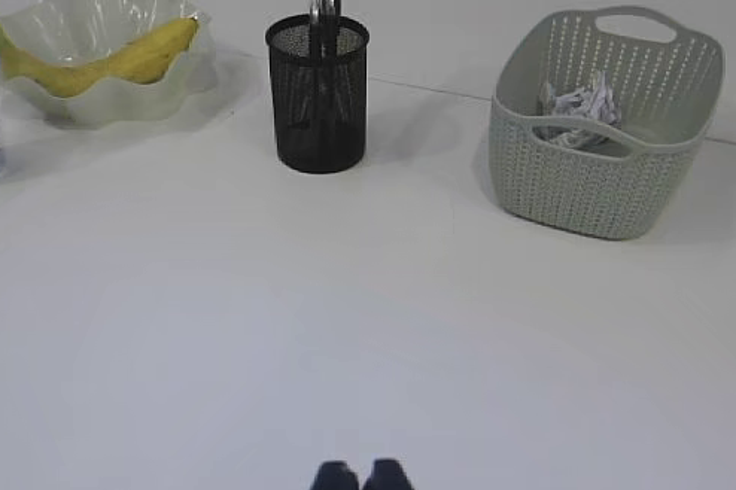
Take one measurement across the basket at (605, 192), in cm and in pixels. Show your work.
Real span ≈ 15.7 cm
Opposite edges: (496, 86), (698, 147)
Span in the image = √((698 - 496)² + (147 - 86)²) = 211 px
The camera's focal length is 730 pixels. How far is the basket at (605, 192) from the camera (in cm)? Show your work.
Distance = focal length × real span / span in the image = 730 × 15.7 / 211 = 54.3 cm
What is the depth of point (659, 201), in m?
0.529
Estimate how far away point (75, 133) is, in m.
0.665
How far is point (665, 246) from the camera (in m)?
0.553
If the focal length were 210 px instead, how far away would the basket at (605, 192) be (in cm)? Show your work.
Distance = focal length × real span / span in the image = 210 × 15.7 / 211 = 15.6 cm
